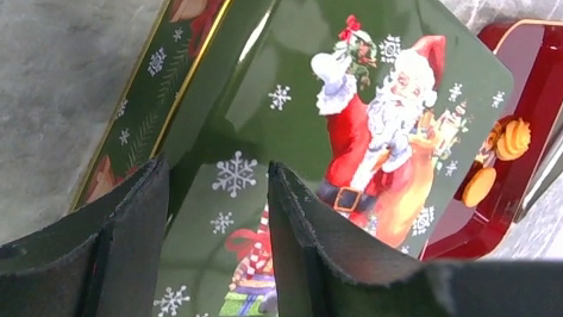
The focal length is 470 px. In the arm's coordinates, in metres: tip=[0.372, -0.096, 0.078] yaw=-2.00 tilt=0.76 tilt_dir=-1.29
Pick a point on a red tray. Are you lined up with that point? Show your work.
Red tray: pixel (543, 51)
Going straight down, the gripper lands at: (210, 163)
Offset right in the image ~ 0.385 m
Offset up in the image ~ -0.038 m, after correcting for the viewing angle (in raw pixels, the point is above the landing spot)
Image right, in the arm's axes = (cos(yaw), sin(yaw)) = (cos(-2.00), sin(-2.00)) = (-0.416, -0.909)
Image up, in the arm's axes = (-sin(yaw), cos(yaw)) = (0.909, -0.416)
Move = offset right * image right + offset up * image up = 0.385 * (-0.416, -0.909) + (-0.038) * (0.909, -0.416) = (-0.195, -0.334) m
Target = tip + move = (0.372, -0.096) + (-0.195, -0.334) = (0.177, -0.430) m
Length of the move = sqrt((-0.195)**2 + (-0.334)**2) = 0.387 m
Lined up (within 0.02 m)? 0.387 >= 0.02, so no
